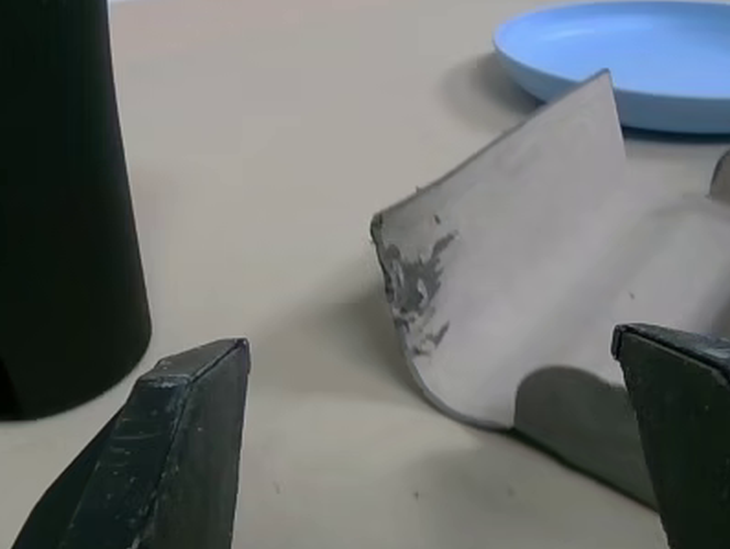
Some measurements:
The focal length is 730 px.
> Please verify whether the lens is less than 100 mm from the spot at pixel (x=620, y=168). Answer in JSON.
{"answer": false}
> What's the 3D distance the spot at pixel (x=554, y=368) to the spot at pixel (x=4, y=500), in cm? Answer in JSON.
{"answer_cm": 12.5}
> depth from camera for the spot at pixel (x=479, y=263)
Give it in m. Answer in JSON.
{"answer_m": 0.202}
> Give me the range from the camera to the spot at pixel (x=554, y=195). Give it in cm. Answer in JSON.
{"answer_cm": 23.6}
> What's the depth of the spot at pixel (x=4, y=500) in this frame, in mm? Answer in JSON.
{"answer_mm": 161}
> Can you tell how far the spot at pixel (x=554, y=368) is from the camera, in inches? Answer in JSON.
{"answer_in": 6.1}
